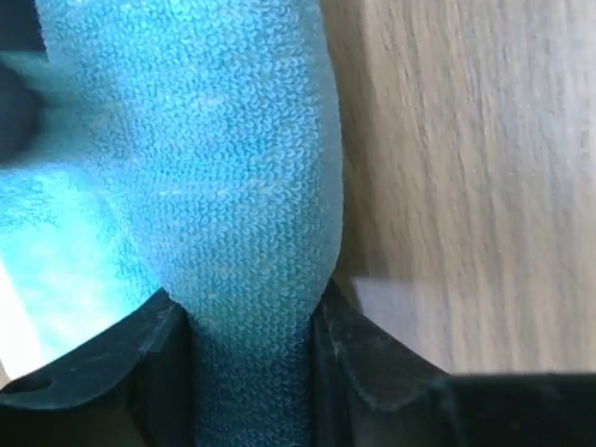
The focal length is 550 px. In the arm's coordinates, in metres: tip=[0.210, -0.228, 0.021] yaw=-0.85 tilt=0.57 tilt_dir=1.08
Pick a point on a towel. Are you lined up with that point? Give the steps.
Towel: at (181, 172)
Where the gripper would land: (255, 276)
Gap right in the image ≈ -0.003 m
Gap up in the image ≈ 0.039 m
Image right, in the arm's axes = (cos(yaw), sin(yaw)) = (cos(-0.85), sin(-0.85)) = (0.660, -0.751)
Image up, in the arm's axes = (-sin(yaw), cos(yaw)) = (0.751, 0.660)
Move = gap right × image right + gap up × image up = -0.003 × (0.660, -0.751) + 0.039 × (0.751, 0.660) = (0.027, 0.028) m
Target = tip + move = (0.210, -0.228) + (0.027, 0.028) = (0.237, -0.200) m
Distance to move = √(0.027² + 0.028²) = 0.039 m
Lined up (within 0.02 m)? 0.039 ≥ 0.02, so no
